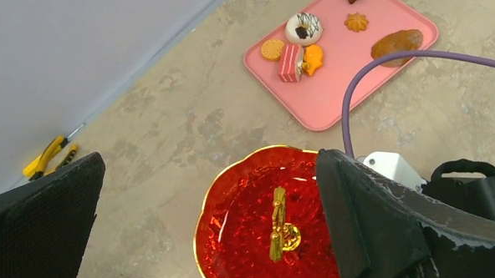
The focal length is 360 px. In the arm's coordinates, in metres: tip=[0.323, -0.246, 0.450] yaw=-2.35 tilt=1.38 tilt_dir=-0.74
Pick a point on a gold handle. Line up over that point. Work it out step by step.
Gold handle: pixel (280, 223)
Spot straight below the gripper: (270, 240)
Gap right in the image ≈ 0.010 m
Gap up in the image ≈ 0.014 m
Image right, in the arm's axes = (cos(yaw), sin(yaw)) = (cos(-2.35), sin(-2.35)) = (-0.703, -0.711)
Image up, in the arm's axes = (-sin(yaw), cos(yaw)) = (0.711, -0.703)
Move = gap right × image right + gap up × image up = 0.010 × (-0.703, -0.711) + 0.014 × (0.711, -0.703) = (0.003, -0.017) m
New position = tip + move = (0.323, -0.246) + (0.003, -0.017) = (0.326, -0.263) m
Length of the move = √(0.003² + (-0.017)²) = 0.017 m
Already lined up (within 0.02 m)? 0.017 < 0.02, so yes
